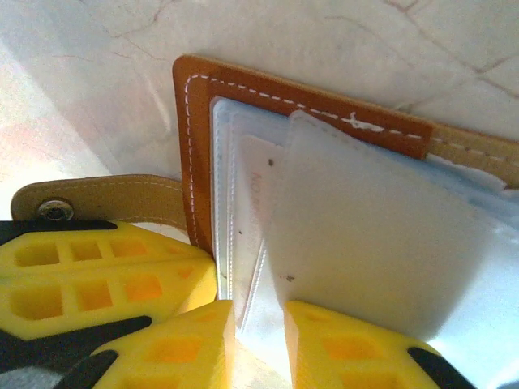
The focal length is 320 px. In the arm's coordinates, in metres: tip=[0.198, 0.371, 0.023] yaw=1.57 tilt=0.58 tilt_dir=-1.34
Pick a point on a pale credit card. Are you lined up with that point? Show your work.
Pale credit card: at (253, 203)
Where the gripper would land: (270, 302)
Error right in the picture ≈ -0.005 m
Error up in the picture ≈ 0.034 m
Picture right, in the arm's axes = (cos(yaw), sin(yaw)) = (cos(1.57), sin(1.57)) = (0.001, 1.000)
Picture up, in the arm's axes = (-sin(yaw), cos(yaw)) = (-1.000, 0.001)
Move = error right × picture right + error up × picture up = -0.005 × (0.001, 1.000) + 0.034 × (-1.000, 0.001) = (-0.034, -0.005) m
Goal = tip + move = (0.198, 0.371) + (-0.034, -0.005) = (0.164, 0.366) m
Distance to move = √((-0.034)² + (-0.005)²) = 0.034 m
Lined up (within 0.02 m)? 0.034 ≥ 0.02, so no
